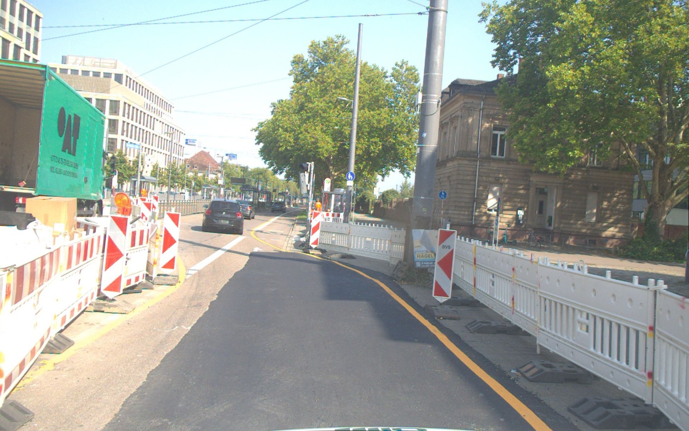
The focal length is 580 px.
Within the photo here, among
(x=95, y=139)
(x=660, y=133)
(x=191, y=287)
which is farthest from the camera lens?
(x=660, y=133)

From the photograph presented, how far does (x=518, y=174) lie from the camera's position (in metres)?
41.6

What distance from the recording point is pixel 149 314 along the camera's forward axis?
810 cm

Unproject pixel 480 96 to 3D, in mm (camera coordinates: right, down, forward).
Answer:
(9271, -7836, 41278)

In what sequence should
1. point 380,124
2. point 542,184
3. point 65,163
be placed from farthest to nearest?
point 380,124, point 542,184, point 65,163

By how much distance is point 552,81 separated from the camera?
99.5 ft

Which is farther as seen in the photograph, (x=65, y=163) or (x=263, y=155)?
(x=263, y=155)

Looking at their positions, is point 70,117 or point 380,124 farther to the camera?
point 380,124

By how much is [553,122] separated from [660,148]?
7.88m

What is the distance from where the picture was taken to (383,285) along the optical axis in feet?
36.2

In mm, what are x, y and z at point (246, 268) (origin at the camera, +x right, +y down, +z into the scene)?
(-2481, 1281, 13829)

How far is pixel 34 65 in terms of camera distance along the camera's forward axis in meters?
11.7

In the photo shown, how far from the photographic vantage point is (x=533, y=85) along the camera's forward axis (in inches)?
1405

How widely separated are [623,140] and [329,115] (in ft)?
87.8

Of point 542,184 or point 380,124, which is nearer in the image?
point 542,184

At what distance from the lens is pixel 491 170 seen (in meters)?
41.5

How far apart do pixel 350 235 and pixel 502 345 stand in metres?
11.4

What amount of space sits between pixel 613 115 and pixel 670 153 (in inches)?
208

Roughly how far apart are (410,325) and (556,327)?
6.08 feet

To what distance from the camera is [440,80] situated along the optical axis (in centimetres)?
1287

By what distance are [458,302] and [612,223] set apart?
36468mm

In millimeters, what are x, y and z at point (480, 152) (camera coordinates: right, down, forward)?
(9337, -4044, 41595)

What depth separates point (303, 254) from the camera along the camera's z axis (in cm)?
1733
